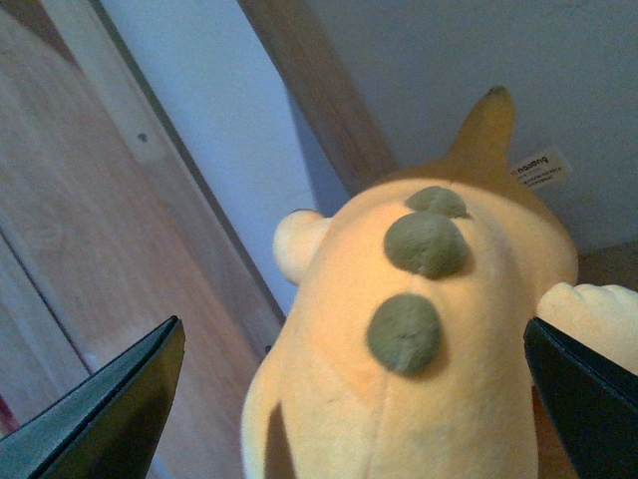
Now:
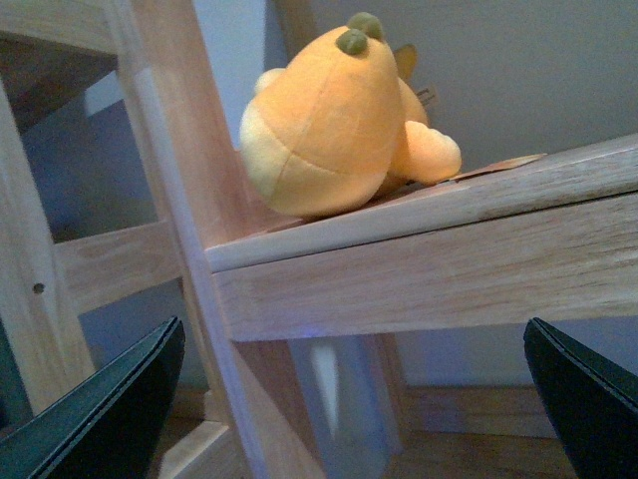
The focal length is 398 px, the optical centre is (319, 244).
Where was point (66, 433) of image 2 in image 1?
on the gripper
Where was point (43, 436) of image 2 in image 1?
on the gripper
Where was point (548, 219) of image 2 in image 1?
out of view
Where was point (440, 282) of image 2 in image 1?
out of view
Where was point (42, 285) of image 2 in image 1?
out of view
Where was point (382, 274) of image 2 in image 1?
out of view
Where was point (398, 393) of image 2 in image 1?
out of view
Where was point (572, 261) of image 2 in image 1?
out of view
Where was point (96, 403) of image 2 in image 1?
on the gripper
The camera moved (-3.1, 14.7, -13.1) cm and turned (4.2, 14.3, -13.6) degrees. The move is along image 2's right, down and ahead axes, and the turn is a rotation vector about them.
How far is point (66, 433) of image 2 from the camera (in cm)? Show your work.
Same point in image 1: it moves with the camera, so can't triangulate
Estimated depth ≈ 6.2 cm
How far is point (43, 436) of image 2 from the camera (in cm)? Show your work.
Same point in image 1: it moves with the camera, so can't triangulate
Estimated depth ≈ 6.2 cm
